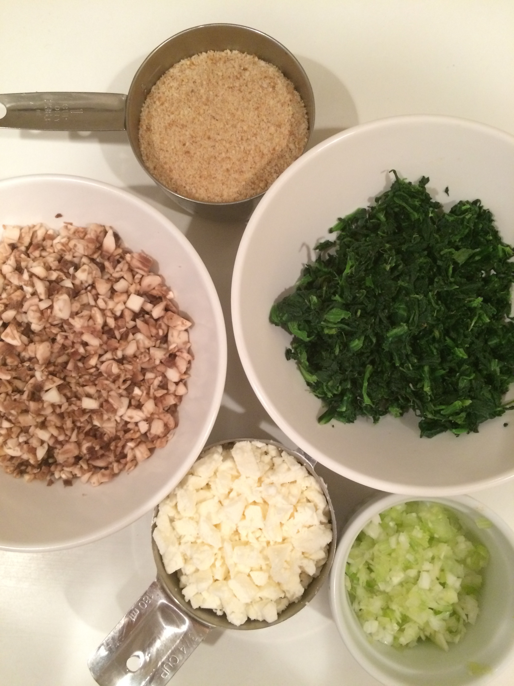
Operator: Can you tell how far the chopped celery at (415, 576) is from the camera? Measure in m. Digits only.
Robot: 0.264
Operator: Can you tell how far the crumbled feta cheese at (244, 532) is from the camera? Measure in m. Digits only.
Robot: 0.254
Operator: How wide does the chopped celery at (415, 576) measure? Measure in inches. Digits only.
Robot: 2.3
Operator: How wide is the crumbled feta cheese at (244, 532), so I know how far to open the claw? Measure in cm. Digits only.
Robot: 7.0
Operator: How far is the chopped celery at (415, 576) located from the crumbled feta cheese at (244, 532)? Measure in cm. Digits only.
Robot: 7.4
